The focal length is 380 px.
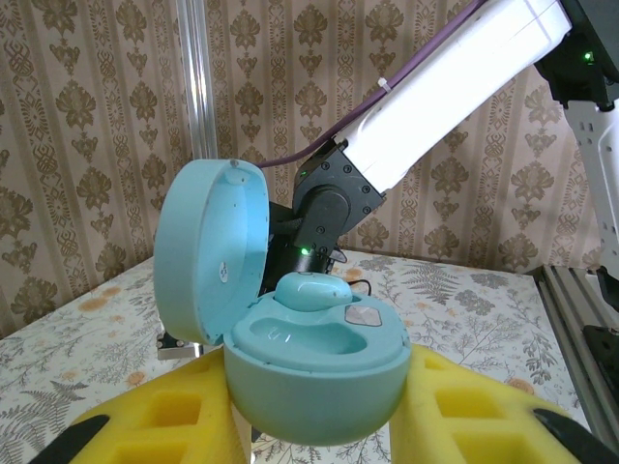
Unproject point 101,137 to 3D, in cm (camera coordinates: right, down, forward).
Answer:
(-36.0, -16.1, 63.5)

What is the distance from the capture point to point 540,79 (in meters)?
0.612

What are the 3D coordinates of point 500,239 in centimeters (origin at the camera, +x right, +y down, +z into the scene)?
(35.9, 1.3, 71.7)

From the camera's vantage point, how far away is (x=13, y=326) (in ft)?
1.752

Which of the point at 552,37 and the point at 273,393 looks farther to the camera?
the point at 552,37

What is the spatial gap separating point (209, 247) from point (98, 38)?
70.1 cm

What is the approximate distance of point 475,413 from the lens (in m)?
0.068

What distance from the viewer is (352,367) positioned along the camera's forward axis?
64 millimetres

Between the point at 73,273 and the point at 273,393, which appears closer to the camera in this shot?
the point at 273,393

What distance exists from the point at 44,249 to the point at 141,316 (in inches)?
7.19

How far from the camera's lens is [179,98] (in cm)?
80.0

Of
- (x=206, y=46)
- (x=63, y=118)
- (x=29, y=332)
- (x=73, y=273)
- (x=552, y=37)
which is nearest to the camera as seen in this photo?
(x=552, y=37)

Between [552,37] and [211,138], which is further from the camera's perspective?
[211,138]

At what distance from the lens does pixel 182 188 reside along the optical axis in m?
0.068

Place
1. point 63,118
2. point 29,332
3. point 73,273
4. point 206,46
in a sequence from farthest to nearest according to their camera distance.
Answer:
point 206,46 → point 73,273 → point 63,118 → point 29,332

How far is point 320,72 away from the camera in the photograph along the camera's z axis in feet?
2.413

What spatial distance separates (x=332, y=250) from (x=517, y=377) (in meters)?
0.295

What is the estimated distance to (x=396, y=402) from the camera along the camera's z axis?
0.235 ft

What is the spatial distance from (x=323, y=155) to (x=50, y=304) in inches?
20.72

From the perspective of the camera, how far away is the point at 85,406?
397mm

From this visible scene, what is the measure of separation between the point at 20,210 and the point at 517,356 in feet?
2.294

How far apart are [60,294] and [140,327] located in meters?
0.177

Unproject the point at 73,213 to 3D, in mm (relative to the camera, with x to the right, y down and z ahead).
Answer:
(-387, -31, 603)
